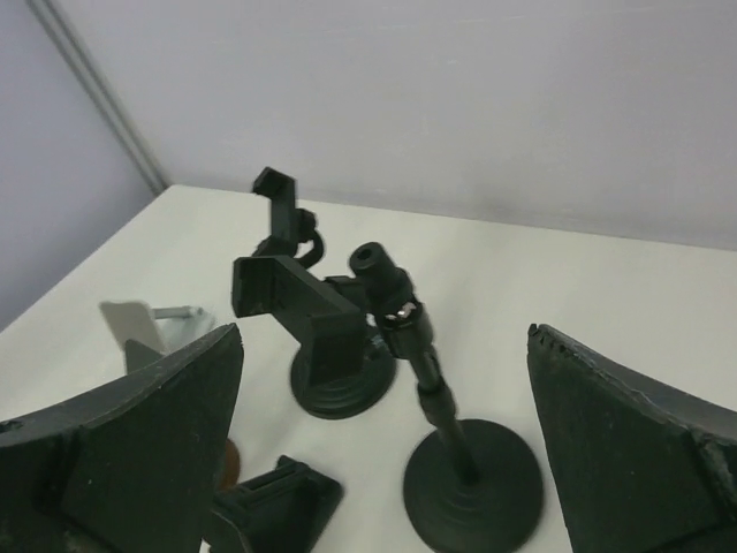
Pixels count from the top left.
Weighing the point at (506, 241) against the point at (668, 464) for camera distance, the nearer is the point at (668, 464).
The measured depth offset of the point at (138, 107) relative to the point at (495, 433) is 0.409m.
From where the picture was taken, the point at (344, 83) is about 0.599m away.
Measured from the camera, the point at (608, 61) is 0.443m away.
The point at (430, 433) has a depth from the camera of 0.427m.
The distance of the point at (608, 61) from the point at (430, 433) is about 0.371m.
